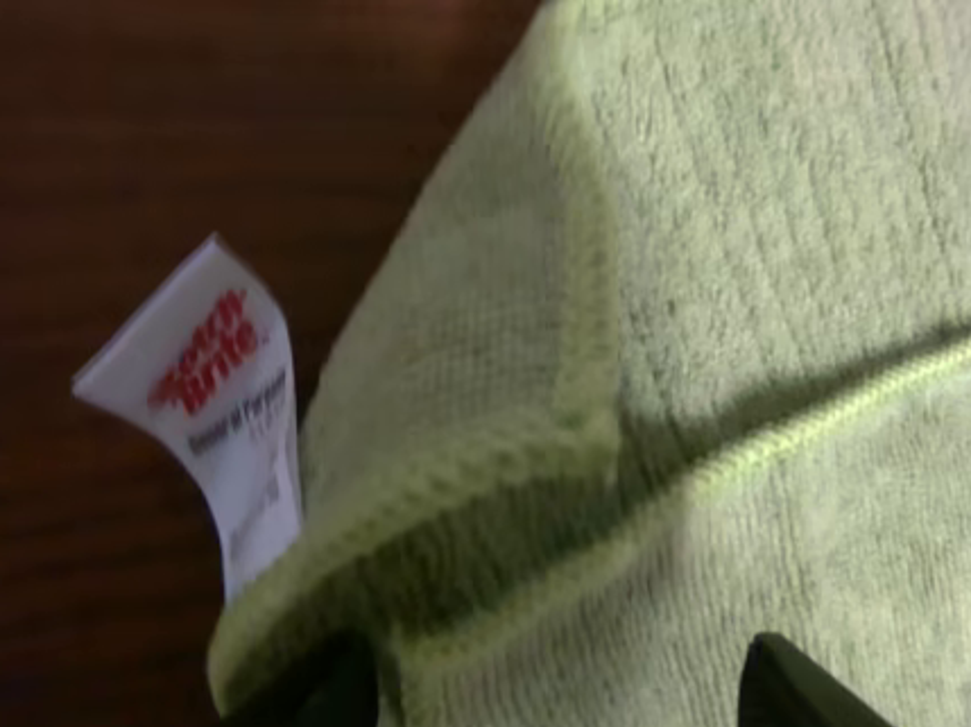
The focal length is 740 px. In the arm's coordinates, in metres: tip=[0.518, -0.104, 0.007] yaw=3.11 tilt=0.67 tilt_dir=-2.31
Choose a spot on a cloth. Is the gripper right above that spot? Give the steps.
Cloth: at (754, 386)
Going straight down, the gripper lands at: (518, 653)
Gap right in the picture: about 0.048 m
Gap up in the picture: about 0.040 m
Picture right, in the arm's axes = (cos(yaw), sin(yaw)) = (cos(3.11), sin(3.11)) = (-1.000, 0.032)
Picture up, in the arm's axes = (-sin(yaw), cos(yaw)) = (-0.032, -1.000)
Move = gap right * picture right + gap up * picture up = 0.048 * (-1.000, 0.032) + 0.040 * (-0.032, -1.000) = (-0.049, -0.038) m
New position = tip + move = (0.518, -0.104) + (-0.049, -0.038) = (0.469, -0.142) m
Distance to move = sqrt((-0.049)^2 + (-0.038)^2) = 0.062 m
Lined up (within 0.02 m)? 0.062 >= 0.02, so no
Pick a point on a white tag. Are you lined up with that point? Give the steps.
White tag: at (191, 372)
Going straight down, the gripper lands at: (518, 653)
Gap right in the picture: about -0.042 m
Gap up in the picture: about 0.038 m
Picture right, in the arm's axes = (cos(yaw), sin(yaw)) = (cos(3.11), sin(3.11)) = (-1.000, 0.032)
Picture up, in the arm's axes = (-sin(yaw), cos(yaw)) = (-0.032, -1.000)
Move = gap right * picture right + gap up * picture up = -0.042 * (-1.000, 0.032) + 0.038 * (-0.032, -1.000) = (0.041, -0.039) m
New position = tip + move = (0.518, -0.104) + (0.041, -0.039) = (0.559, -0.143) m
Distance to move = sqrt(0.041^2 + (-0.039)^2) = 0.057 m
Lined up (within 0.02 m)? 0.057 >= 0.02, so no
